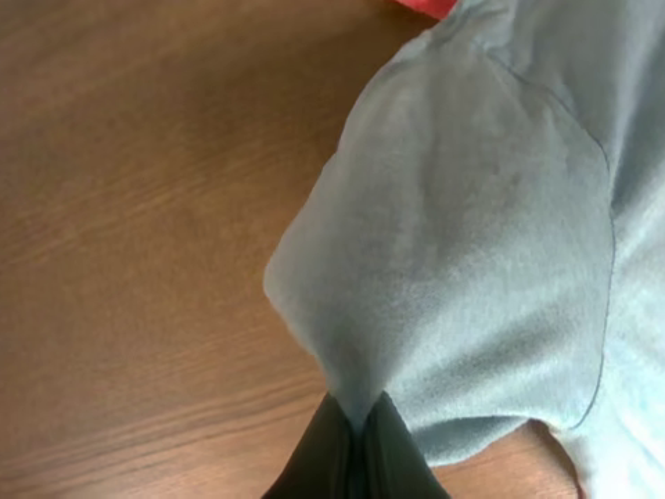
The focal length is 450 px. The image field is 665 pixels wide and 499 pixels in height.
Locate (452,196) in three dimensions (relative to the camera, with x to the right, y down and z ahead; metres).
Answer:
(0.076, -0.034, 0.281)

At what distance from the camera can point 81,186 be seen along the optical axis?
1.109 ft

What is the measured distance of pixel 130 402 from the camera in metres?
0.342

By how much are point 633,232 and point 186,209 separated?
30.0 centimetres

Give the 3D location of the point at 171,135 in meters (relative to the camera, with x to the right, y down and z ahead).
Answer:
(-0.114, -0.081, 0.323)

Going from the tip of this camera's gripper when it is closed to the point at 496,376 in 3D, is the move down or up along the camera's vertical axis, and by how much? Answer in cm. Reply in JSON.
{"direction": "down", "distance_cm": 4.3}

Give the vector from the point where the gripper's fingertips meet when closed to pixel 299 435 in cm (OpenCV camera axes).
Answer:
(-2.7, 9.9, 22.8)

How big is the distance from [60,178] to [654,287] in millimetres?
419

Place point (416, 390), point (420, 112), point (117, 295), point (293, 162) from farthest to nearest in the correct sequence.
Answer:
point (117, 295) > point (293, 162) > point (420, 112) > point (416, 390)

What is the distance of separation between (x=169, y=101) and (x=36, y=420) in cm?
26.5

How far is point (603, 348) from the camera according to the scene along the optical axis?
0.282 m

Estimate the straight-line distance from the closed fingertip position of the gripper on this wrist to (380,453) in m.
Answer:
0.031

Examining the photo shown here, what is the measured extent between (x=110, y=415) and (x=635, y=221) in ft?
1.291

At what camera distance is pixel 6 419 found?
36.2 cm

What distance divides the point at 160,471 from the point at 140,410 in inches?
1.91

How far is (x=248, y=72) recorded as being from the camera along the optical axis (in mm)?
311

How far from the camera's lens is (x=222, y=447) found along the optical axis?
333 millimetres

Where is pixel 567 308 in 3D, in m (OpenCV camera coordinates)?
(0.146, 0.037, 0.272)

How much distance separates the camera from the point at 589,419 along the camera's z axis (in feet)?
0.940

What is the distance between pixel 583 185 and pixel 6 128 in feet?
1.351

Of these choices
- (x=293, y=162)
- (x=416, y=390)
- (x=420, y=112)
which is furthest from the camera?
(x=293, y=162)

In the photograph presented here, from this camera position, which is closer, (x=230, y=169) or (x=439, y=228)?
(x=439, y=228)

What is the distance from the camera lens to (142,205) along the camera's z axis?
13.02 inches

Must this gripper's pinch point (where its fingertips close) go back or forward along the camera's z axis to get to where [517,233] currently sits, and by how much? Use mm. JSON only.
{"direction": "forward", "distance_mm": 177}

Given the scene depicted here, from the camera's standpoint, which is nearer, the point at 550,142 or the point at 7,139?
the point at 550,142

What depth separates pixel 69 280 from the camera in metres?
0.345
